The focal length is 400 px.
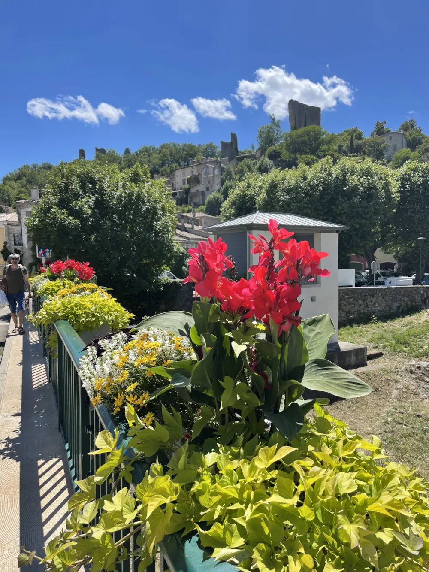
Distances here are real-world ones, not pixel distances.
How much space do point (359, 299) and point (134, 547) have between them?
75.4 ft

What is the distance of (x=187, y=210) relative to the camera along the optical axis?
78562mm

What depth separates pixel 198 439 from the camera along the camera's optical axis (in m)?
1.40

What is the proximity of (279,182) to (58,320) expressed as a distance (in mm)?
25198

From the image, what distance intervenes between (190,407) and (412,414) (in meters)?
12.3

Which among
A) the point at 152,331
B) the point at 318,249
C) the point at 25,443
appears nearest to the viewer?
the point at 152,331

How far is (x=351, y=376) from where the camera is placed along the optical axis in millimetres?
1312

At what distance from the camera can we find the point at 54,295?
568 cm

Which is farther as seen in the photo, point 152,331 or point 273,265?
point 152,331

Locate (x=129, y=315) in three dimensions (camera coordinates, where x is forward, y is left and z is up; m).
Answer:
(4.62, 0.98, -0.34)

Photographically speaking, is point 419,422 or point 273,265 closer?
point 273,265

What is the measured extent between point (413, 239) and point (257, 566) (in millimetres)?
34568

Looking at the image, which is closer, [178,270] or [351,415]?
[351,415]

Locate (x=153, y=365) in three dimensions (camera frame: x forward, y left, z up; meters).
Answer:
(1.81, 0.28, -0.36)

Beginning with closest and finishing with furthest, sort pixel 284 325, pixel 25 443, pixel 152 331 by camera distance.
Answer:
pixel 284 325
pixel 152 331
pixel 25 443

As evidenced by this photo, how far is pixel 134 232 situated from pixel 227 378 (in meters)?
16.7

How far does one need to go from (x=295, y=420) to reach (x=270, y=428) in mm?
265

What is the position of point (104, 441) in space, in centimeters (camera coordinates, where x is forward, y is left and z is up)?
(129, 36, -50)

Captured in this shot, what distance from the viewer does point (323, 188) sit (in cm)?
2653

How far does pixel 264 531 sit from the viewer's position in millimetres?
875

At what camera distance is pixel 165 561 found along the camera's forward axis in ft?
3.54

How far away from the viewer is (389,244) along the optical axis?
1318 inches

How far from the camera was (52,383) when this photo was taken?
455cm
